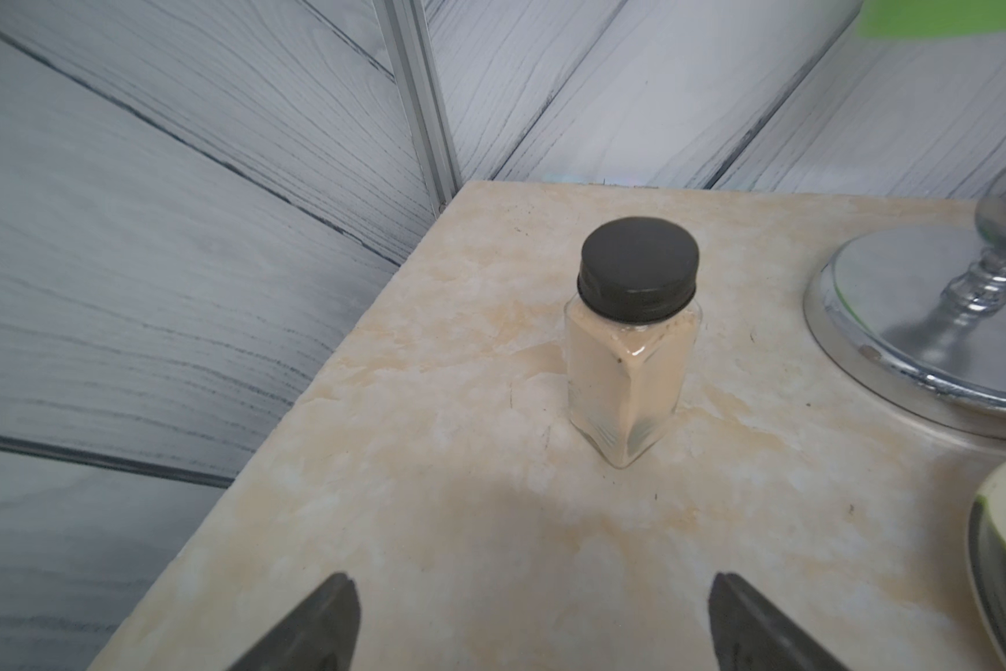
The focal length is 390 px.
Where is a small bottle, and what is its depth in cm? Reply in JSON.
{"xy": [633, 311], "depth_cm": 13.2}
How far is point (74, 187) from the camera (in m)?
0.185
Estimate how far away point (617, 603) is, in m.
0.165
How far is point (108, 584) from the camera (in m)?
0.210
